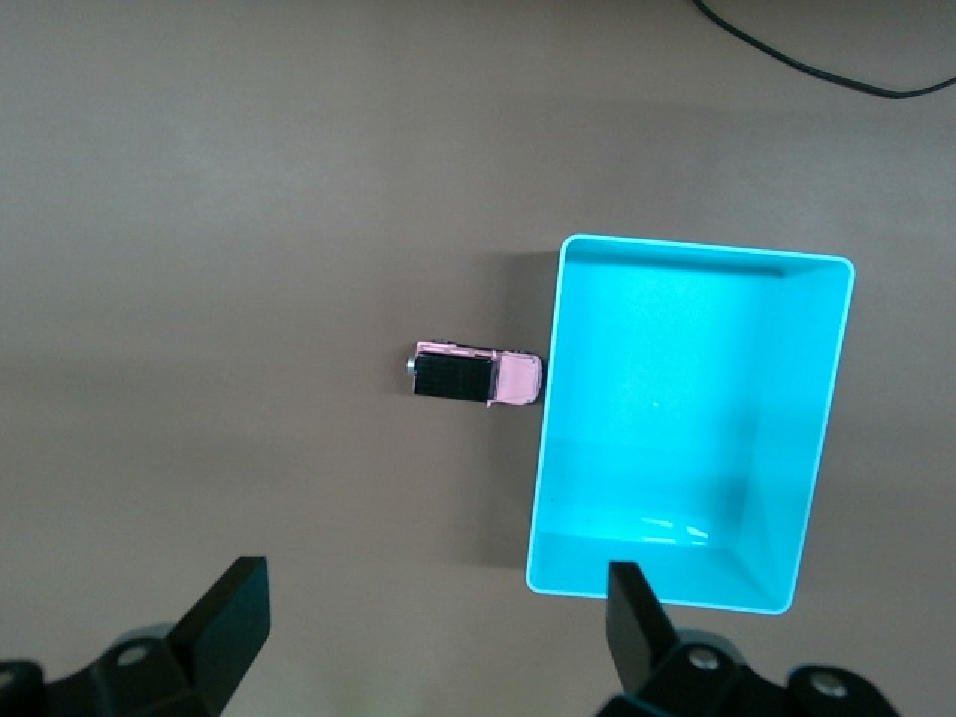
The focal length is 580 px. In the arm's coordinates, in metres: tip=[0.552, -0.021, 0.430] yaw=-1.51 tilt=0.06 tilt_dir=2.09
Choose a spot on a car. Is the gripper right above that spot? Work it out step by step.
Car: pixel (445, 369)
Spot straight below the gripper: (487, 367)
Error right in the picture ≈ -0.039 m
Error up in the picture ≈ -0.002 m
Picture right, in the arm's axes = (cos(yaw), sin(yaw)) = (cos(-1.51), sin(-1.51)) = (0.061, -0.998)
Picture up, in the arm's axes = (-sin(yaw), cos(yaw)) = (0.998, 0.061)
Move = error right * picture right + error up * picture up = -0.039 * (0.061, -0.998) + (-0.002) * (0.998, 0.061) = (-0.004, 0.039) m
New position = tip + move = (0.552, -0.021) + (-0.004, 0.039) = (0.548, 0.018) m
Distance to move = sqrt((-0.004)^2 + 0.039^2) = 0.039 m
Lined up (within 0.02 m)? 0.039 >= 0.02, so no
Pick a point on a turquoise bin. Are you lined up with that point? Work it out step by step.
Turquoise bin: pixel (695, 351)
Spot straight below the gripper: (487, 367)
Error right in the picture ≈ 0.198 m
Error up in the picture ≈ 0.010 m
Picture right, in the arm's axes = (cos(yaw), sin(yaw)) = (cos(-1.51), sin(-1.51)) = (0.061, -0.998)
Picture up, in the arm's axes = (-sin(yaw), cos(yaw)) = (0.998, 0.061)
Move = error right * picture right + error up * picture up = 0.198 * (0.061, -0.998) + 0.010 * (0.998, 0.061) = (0.022, -0.197) m
New position = tip + move = (0.552, -0.021) + (0.022, -0.197) = (0.574, -0.218) m
Distance to move = sqrt(0.022^2 + (-0.197)^2) = 0.198 m
Lined up (within 0.02 m)? 0.198 >= 0.02, so no
